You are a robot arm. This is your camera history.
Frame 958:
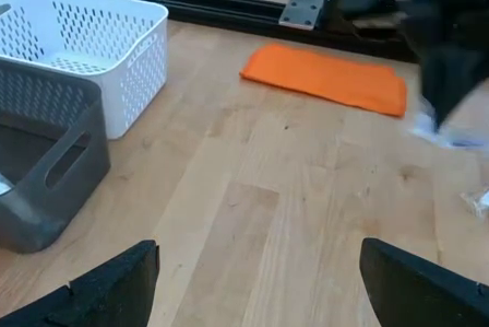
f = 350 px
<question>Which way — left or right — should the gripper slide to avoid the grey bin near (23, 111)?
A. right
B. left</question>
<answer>A</answer>
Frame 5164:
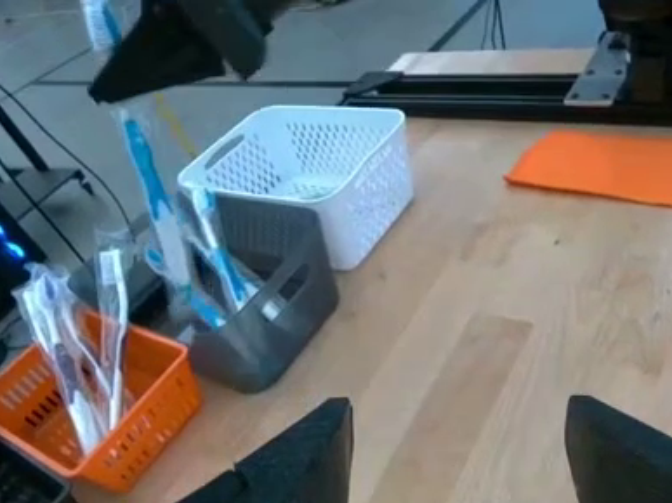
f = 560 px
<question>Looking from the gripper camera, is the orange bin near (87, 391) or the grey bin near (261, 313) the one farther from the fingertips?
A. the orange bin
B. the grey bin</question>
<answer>A</answer>
